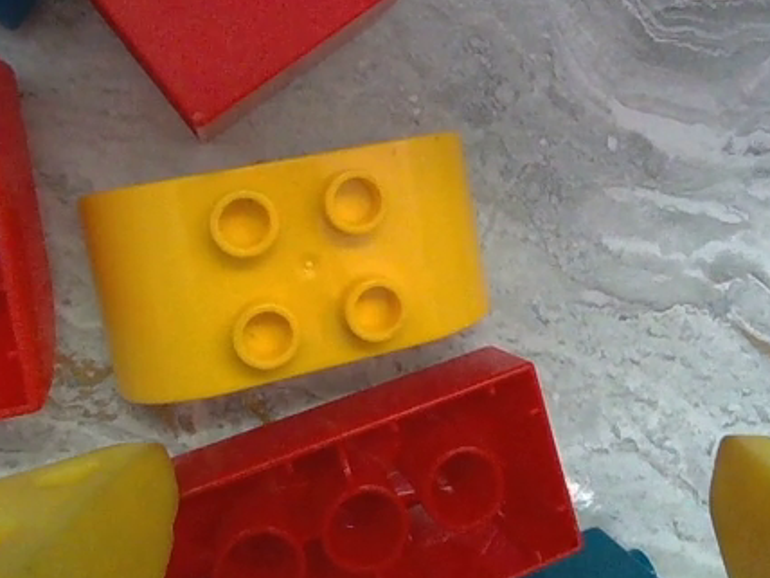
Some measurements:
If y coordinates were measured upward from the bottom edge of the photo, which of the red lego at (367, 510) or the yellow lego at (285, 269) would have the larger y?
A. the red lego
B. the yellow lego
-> B
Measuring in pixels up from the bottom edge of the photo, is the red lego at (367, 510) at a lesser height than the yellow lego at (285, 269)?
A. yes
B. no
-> A
